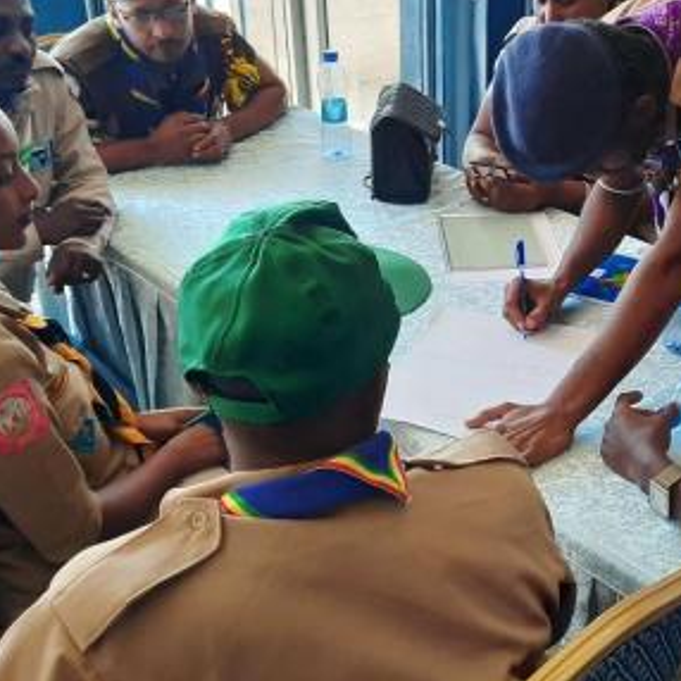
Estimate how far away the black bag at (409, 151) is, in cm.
212.9
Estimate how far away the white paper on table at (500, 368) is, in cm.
150.4
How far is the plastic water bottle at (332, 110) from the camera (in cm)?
245.9
